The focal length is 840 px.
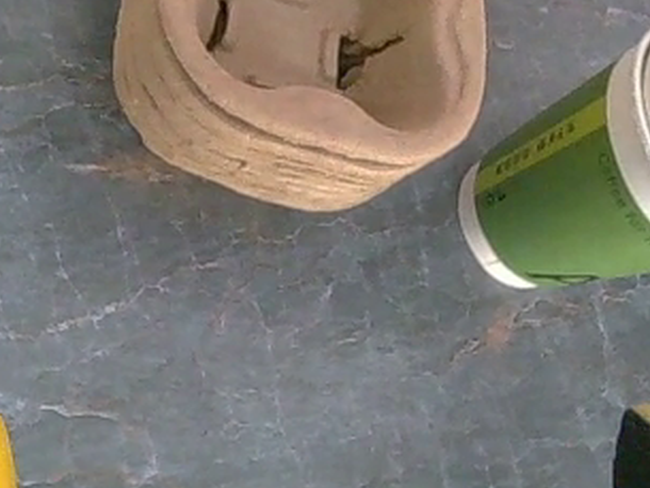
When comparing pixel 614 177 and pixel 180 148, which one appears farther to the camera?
pixel 614 177

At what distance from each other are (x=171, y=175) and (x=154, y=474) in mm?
100

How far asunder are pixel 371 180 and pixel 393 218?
9.4cm

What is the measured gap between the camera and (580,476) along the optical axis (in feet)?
1.183

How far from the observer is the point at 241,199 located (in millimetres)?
312

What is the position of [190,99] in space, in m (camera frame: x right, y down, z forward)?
(-0.036, -0.039, 0.222)

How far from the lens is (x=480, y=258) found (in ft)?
1.182

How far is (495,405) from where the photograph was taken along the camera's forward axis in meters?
0.348

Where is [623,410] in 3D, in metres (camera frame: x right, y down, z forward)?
(0.131, 0.072, 0.382)

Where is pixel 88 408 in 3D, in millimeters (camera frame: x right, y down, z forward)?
(-74, 51, 267)

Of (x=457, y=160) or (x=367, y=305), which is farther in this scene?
(x=457, y=160)

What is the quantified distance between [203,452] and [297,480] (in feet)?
0.117

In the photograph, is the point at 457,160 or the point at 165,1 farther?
the point at 457,160

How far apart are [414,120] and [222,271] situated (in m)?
0.091

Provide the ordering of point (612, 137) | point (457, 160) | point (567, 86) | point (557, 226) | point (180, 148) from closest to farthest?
point (180, 148)
point (612, 137)
point (557, 226)
point (457, 160)
point (567, 86)

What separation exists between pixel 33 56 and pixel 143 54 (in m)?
0.075

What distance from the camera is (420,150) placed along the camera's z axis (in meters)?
0.240

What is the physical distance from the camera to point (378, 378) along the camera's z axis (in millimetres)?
323

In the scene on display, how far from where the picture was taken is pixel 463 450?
335 mm

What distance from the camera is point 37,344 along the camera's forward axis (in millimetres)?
263

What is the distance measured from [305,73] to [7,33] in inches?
4.13

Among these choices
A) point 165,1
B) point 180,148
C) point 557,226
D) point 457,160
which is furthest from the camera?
point 457,160

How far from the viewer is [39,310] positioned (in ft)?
0.872
